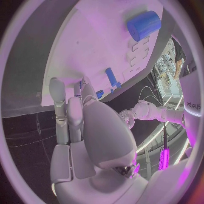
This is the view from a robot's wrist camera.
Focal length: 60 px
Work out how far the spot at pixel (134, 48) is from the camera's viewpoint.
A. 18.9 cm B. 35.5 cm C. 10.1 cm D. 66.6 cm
C.
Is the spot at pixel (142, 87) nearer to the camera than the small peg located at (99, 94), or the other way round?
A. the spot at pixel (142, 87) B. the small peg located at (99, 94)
B.
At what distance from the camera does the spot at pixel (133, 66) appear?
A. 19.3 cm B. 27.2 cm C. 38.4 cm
A.
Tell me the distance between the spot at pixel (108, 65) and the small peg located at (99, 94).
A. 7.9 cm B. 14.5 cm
B.
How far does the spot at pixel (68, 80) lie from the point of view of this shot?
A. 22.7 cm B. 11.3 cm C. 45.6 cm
B.
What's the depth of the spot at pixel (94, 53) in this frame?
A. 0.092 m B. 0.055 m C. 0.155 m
A.
